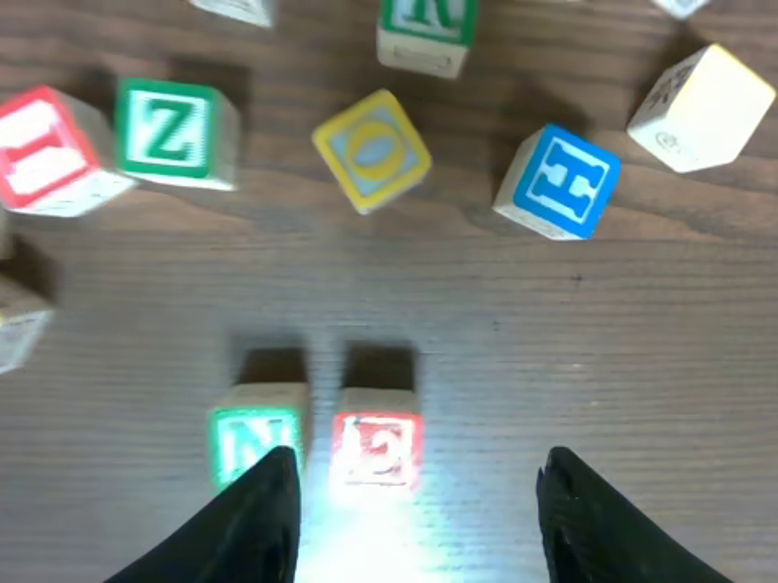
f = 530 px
- Tell me how wide the wooden block at column 697, row 119 is. Measure in metres. Round it. Return JSON.
- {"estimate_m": 0.04}
- Depth reading at the wooden block at column 697, row 119 (metres)? Round it. Return JSON.
- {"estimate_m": 0.18}
